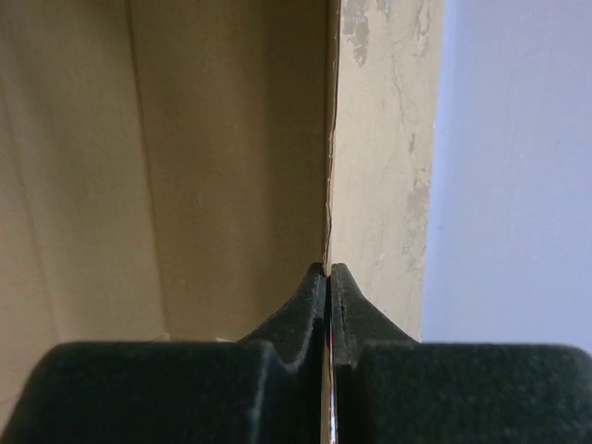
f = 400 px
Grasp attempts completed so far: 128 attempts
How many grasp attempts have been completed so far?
A total of 128 grasp attempts have been completed so far.

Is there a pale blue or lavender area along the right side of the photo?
Yes, a pale bluish area runs along the right side.

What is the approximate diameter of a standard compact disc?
About 12 centimetres.

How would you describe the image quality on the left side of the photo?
Dim and somewhat blurry.

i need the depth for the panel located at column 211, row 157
about 20 cm

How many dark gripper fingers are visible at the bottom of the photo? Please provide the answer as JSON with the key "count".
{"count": 2}

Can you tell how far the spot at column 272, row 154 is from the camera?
about 19 cm

